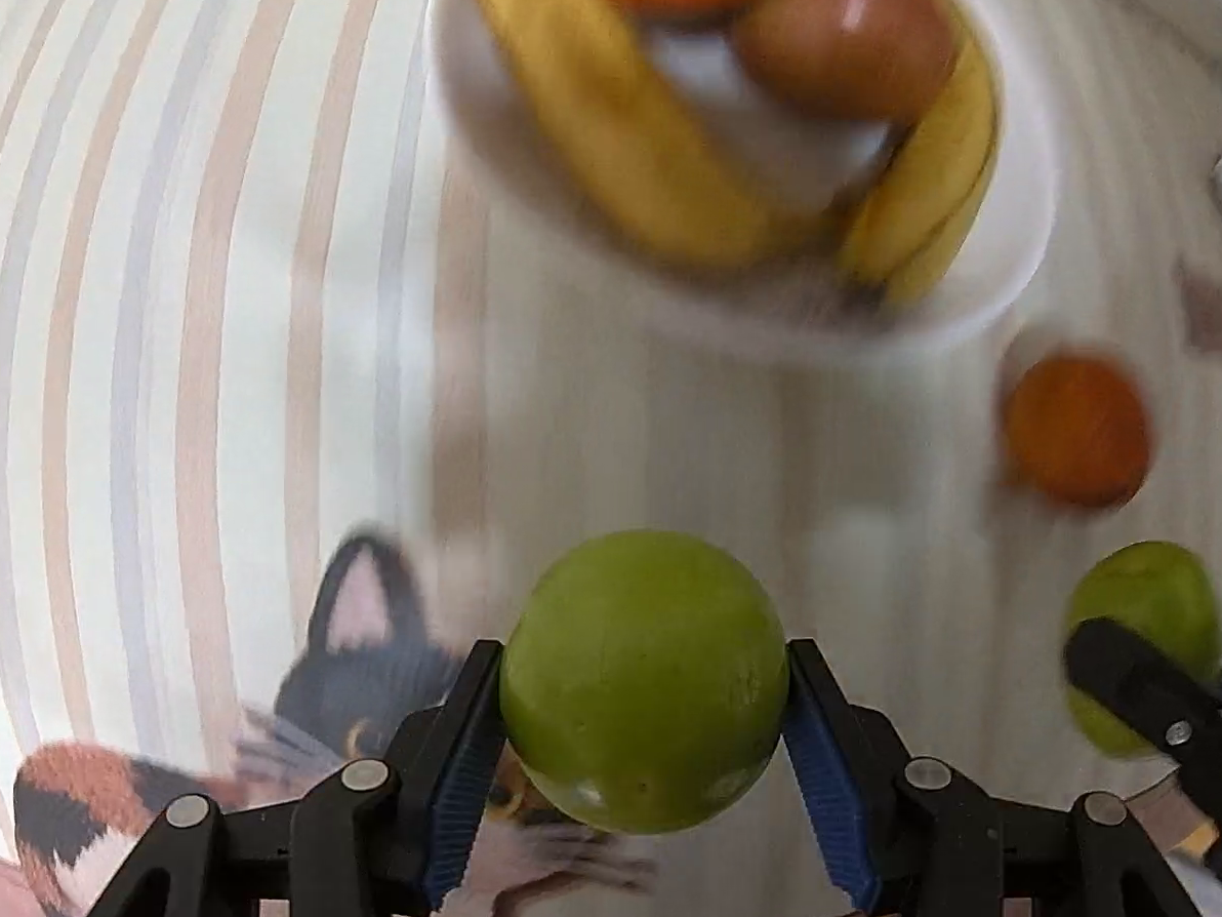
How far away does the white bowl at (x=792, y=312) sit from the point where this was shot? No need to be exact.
0.16 m

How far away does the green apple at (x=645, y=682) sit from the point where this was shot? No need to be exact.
0.09 m

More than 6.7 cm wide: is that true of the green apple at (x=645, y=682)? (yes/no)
no

